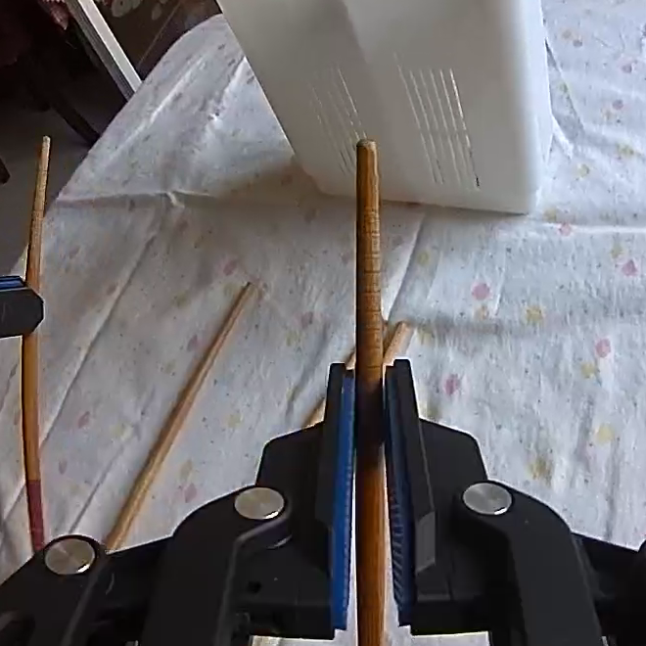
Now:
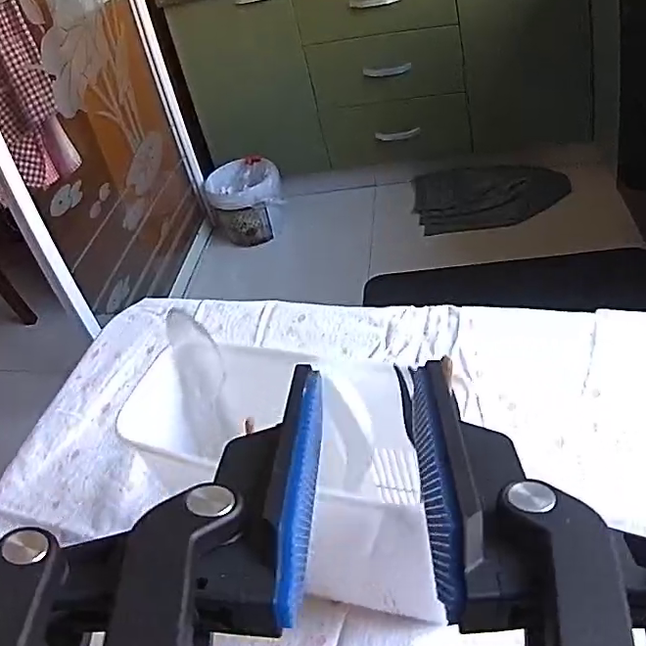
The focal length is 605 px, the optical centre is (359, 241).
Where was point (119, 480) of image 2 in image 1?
[191, 144]
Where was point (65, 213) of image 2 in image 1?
[126, 14]
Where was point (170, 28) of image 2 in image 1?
out of view
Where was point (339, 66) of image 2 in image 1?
out of view
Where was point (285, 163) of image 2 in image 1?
out of view
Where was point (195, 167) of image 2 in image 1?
out of view
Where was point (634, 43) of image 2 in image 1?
out of view
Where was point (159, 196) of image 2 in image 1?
out of view
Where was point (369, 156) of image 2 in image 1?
out of view
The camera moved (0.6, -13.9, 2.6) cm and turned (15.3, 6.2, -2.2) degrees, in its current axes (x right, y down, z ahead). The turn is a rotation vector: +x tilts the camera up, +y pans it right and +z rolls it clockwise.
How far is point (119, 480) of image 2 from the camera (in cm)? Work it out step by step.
Same point in image 1: (191, 144)
Lens distortion: too large to triangulate
Depth by eye ~ 39.5 cm
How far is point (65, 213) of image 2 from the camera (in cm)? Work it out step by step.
Same point in image 1: (126, 14)
Lens distortion: too large to triangulate
Depth by eye ~ 123.0 cm
